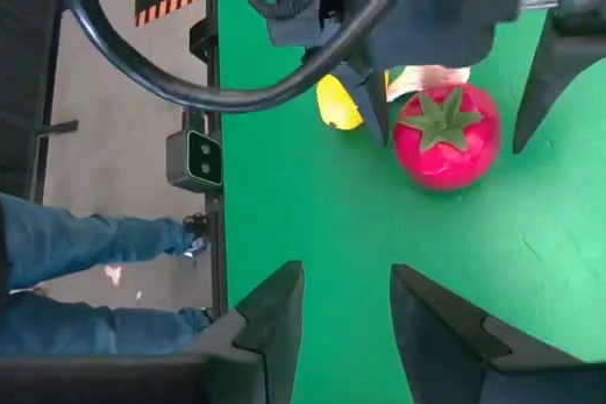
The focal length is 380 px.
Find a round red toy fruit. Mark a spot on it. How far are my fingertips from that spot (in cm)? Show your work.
Where the fingertips would meet: pixel (351, 277), depth ≈ 10.9 cm
Round red toy fruit: pixel (448, 127), depth ≈ 22.1 cm
Forward = object depth − fingertip depth = 22.1 − 10.9 = 11.2 cm
Right of the fingertips ≈ 6.8 cm
Down from the fingertips ≈ -6.9 cm
Total distance = √(forward² + right² + down²) = √(11.2² + 6.8² + (-6.9)²) = 14.8 cm
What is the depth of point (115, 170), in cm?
162.0
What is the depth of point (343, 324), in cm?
28.5
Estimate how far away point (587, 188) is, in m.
0.239
